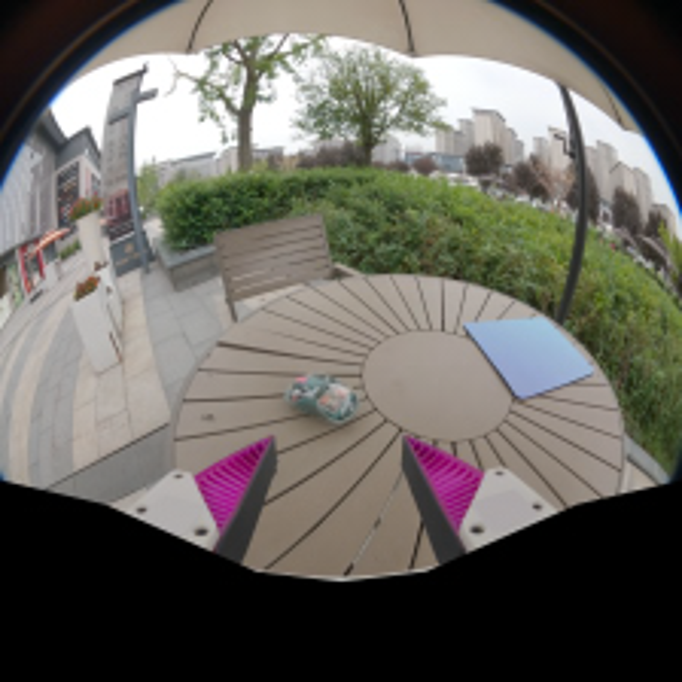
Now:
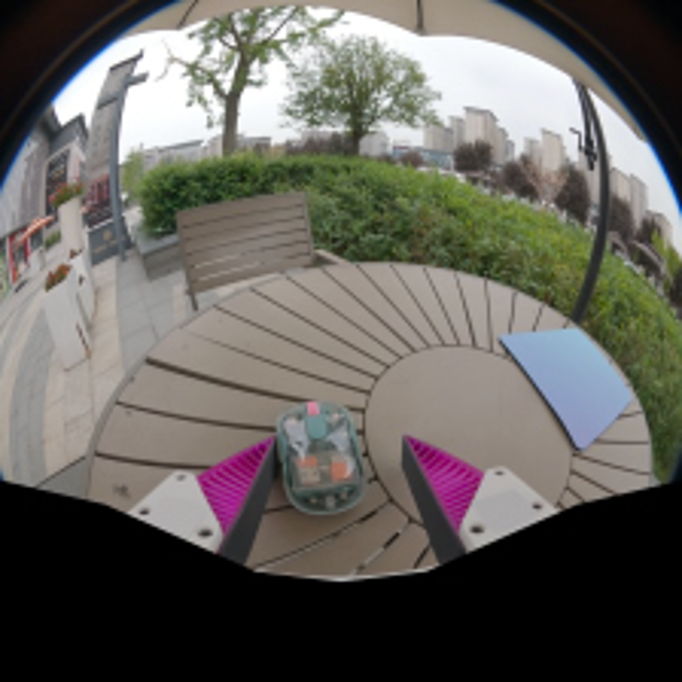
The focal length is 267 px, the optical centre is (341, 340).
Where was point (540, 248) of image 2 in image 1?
[539, 250]
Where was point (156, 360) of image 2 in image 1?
[225, 344]
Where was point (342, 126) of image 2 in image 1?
[353, 137]
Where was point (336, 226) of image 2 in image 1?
[352, 238]
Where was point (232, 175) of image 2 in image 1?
[251, 190]
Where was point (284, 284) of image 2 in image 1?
[311, 293]
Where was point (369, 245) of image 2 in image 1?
[383, 255]
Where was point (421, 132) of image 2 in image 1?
[432, 138]
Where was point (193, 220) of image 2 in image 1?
[228, 241]
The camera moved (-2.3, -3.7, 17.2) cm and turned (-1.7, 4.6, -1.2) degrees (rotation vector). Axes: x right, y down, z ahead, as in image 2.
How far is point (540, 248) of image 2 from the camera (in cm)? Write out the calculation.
Same point in image 1: (539, 250)
Lens distortion: too large to triangulate
Estimated depth ≈ 116.1 cm
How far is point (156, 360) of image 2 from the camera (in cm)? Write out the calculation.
Same point in image 1: (225, 344)
Lens distortion: too large to triangulate
Estimated depth ≈ 27.4 cm
